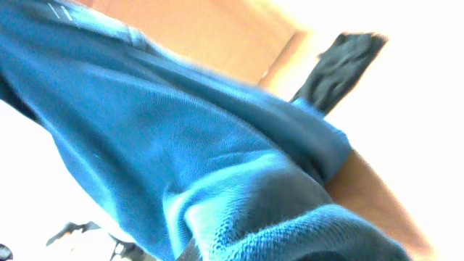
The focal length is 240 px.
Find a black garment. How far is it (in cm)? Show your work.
Location: (345, 60)
Endpoints: (311, 104), (363, 34)
Size in the image = sqrt((363 - 311)^2 + (104 - 34)^2) = 87 px
Actual size: about 17.0 cm
Depth = focal length * actual size / size in the image = 240 * 17.0 / 87 = 46.9 cm
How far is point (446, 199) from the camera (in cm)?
24.4
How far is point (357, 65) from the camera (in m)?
0.455
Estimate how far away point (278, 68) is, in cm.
82.8
